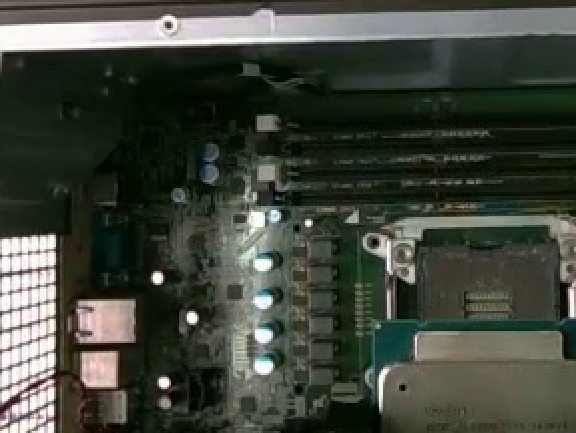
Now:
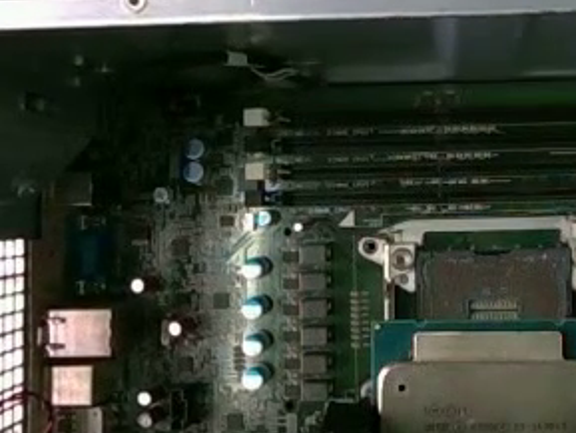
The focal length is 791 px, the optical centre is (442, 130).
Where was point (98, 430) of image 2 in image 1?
[122, 411]
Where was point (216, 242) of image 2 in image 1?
[230, 238]
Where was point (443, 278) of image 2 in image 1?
[440, 271]
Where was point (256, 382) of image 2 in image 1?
[267, 367]
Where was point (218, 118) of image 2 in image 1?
[232, 123]
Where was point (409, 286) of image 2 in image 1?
[409, 279]
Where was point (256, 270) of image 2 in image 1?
[267, 264]
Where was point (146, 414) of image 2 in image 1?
[166, 397]
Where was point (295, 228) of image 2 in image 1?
[305, 225]
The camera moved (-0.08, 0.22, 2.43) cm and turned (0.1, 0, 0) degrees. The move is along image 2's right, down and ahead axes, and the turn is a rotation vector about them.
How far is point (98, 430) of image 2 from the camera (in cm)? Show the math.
In image 1: (122, 411)
Lens distortion: small
Corrected for the turn = (122, 411) rotated by (-0.1, 0, 0) degrees = (122, 413)
Disparity in x = 122 - 98 = 24 px
Pixels from centre = 122 - 442 = -320 px
Depth = (focal length * move right - pixels from centre * move ahead) / disparity = (791 * (-0.08) - (-320) * 2.43) / 24 = (-63.28 - (-777.6)) / 24 = 714.32 / 24 = 29.8 cm
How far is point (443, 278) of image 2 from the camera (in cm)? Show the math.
In image 1: (440, 271)
Lens distortion: small
Corrected for the turn = (440, 271) rotated by (-0.1, 0, 0) degrees = (440, 272)
Disparity in y = 272 - 278 = -6 px, too small to triangulate
Depth by eye ≈ 30.4 cm
